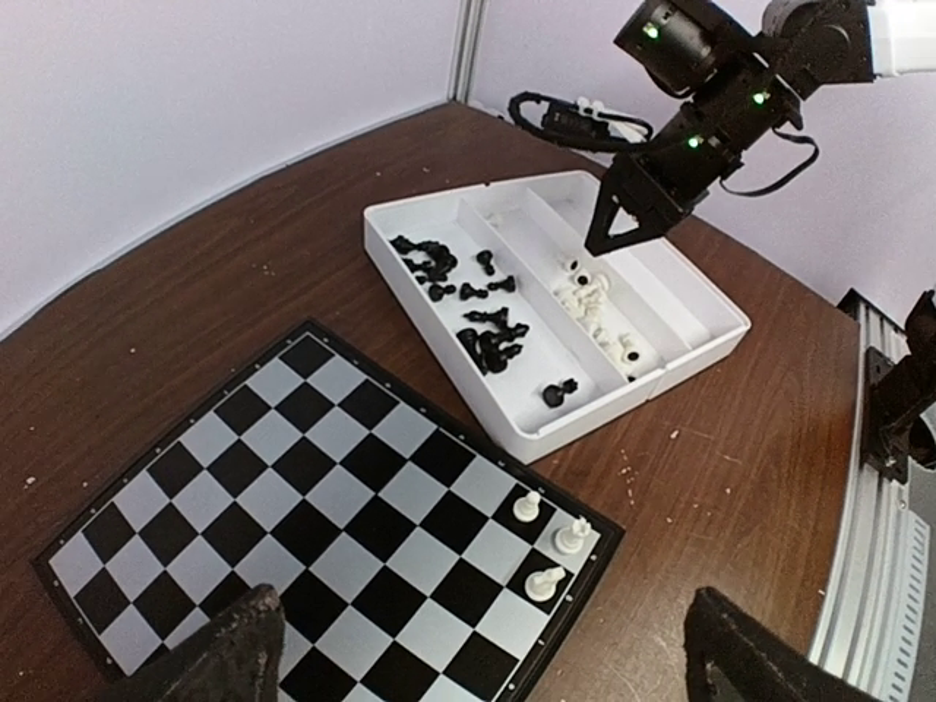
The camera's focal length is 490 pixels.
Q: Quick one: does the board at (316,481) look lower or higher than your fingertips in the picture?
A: higher
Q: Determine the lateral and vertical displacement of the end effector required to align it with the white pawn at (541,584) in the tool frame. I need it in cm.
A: right by 3, then down by 13
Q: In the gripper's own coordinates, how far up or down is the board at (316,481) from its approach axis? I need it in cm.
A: down by 10
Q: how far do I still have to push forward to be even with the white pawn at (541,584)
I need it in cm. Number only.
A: 12
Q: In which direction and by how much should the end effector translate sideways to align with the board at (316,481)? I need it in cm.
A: left by 10
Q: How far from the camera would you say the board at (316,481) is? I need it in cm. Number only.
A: 29
